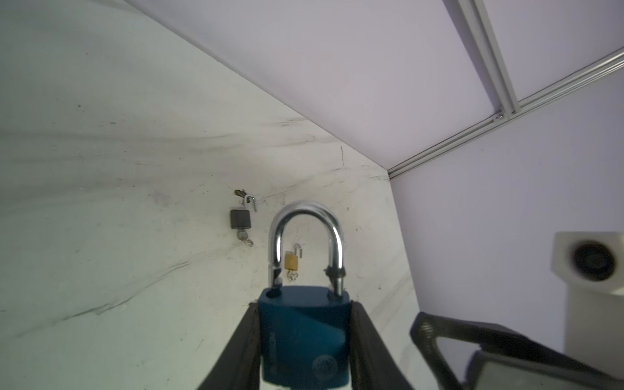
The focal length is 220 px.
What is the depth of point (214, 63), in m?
0.45
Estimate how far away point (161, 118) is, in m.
0.34
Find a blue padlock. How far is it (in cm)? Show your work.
Pixel: (304, 313)
Edge pixels: (260, 295), (348, 295)
Apparent span = 348 - 260 = 88 px
True span ≈ 3.5 cm
Depth = focal length · true span / apparent span = 220 · 3.5 / 88 = 8.8 cm
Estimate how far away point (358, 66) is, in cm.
51.5
